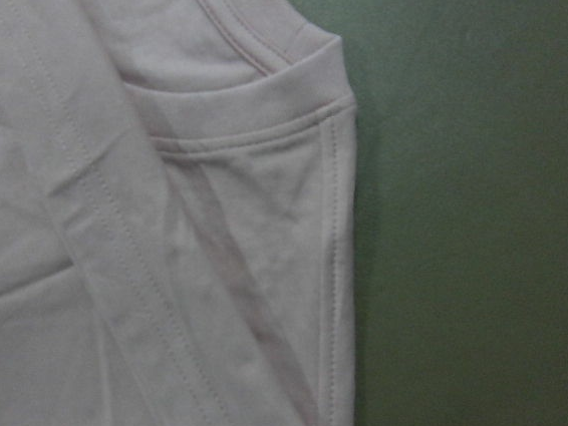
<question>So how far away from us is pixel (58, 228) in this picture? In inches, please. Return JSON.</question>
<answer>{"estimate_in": 6}</answer>
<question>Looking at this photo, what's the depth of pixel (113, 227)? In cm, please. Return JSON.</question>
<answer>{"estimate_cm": 16}</answer>
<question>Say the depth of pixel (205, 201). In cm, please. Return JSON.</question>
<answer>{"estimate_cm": 16}</answer>
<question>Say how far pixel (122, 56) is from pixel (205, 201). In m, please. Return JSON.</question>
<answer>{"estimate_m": 0.06}</answer>
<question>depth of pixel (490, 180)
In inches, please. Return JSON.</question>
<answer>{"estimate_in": 6}</answer>
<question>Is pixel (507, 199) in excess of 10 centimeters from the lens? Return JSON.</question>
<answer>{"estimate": true}</answer>
